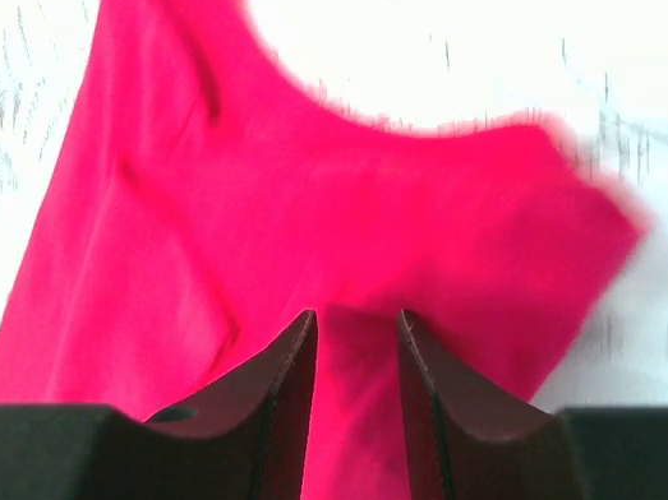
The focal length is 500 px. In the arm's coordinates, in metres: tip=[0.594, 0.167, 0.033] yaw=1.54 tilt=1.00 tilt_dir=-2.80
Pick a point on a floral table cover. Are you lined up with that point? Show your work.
Floral table cover: pixel (667, 47)
Spot straight below the gripper: (374, 316)
Error right in the image ≈ 0.082 m
Error up in the image ≈ 0.069 m
Image right, in the arm's axes = (cos(yaw), sin(yaw)) = (cos(1.54), sin(1.54)) = (0.031, 1.000)
Image up, in the arm's axes = (-sin(yaw), cos(yaw)) = (-1.000, 0.031)
Move = error right * image right + error up * image up = 0.082 * (0.031, 1.000) + 0.069 * (-1.000, 0.031) = (-0.066, 0.084) m
Target = tip + move = (0.594, 0.167) + (-0.066, 0.084) = (0.528, 0.251) m
Length of the move = sqrt((-0.066)^2 + 0.084^2) = 0.107 m
Lined up (within 0.02 m)? 0.107 >= 0.02, so no
